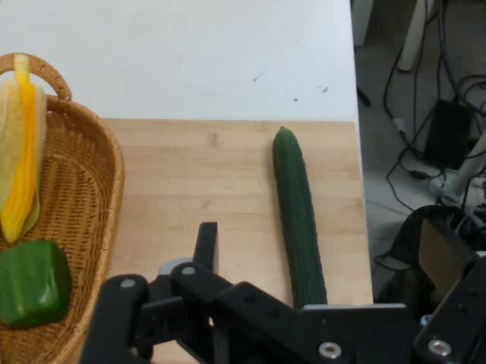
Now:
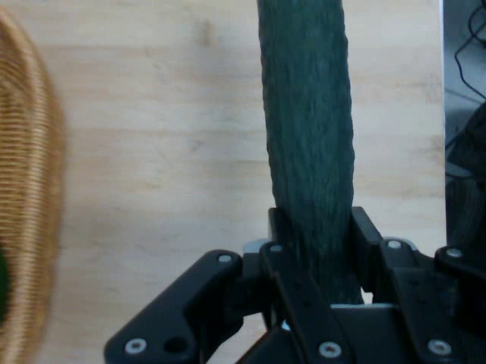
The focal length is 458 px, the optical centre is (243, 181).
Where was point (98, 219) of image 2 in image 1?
[139, 251]
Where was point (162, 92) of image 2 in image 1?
[184, 172]
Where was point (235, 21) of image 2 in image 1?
[231, 133]
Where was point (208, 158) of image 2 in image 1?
[214, 211]
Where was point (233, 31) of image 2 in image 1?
[230, 138]
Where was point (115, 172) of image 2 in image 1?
[152, 221]
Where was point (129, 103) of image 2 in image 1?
[162, 179]
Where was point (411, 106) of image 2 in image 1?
[341, 181]
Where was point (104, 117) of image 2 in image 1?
[145, 187]
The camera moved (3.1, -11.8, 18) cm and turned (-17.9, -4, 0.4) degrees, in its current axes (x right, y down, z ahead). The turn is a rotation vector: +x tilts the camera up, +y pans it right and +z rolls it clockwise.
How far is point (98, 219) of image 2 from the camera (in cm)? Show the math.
In image 1: (139, 251)
Lens distortion: small
Without the rotation = (139, 251) rotated by (17.9, 4, -0.4) degrees = (172, 107)
Parallax in y = 107 − 219 = -112 px
Pixels from centre = 107 − 181 = -74 px
Depth = (focal length × move down − pixels from centre × move ahead) ÷ parallax = (458 × (-11.8) − (-74) × 18) ÷ (-112) = (-5404.4 − (-1332)) ÷ (-112) = -4072.4 ÷ (-112) = 36.4 cm
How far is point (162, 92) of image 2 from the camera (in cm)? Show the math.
In image 1: (184, 172)
Lens distortion: small
Without the rotation = (184, 172) rotated by (17.9, 4, -0.4) degrees = (214, 24)
Parallax in y = 24 − 92 = -68 px
Pixels from centre = 24 − 181 = -157 px
Depth = (focal length × move down − pixels from centre × move ahead) ÷ parallax = (458 × (-11.8) − (-157) × 18) ÷ (-68) = (-5404.4 − (-2826)) ÷ (-68) = -2578.4 ÷ (-68) = 37.9 cm
